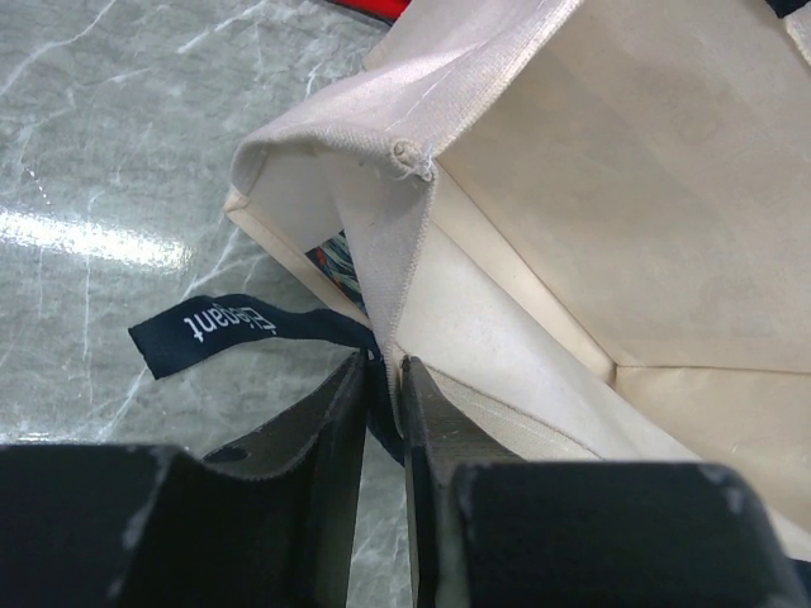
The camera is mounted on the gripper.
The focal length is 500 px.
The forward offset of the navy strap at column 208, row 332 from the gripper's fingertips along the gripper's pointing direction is 4.1 inches.
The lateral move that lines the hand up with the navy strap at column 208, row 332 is 4.7 inches to the left.
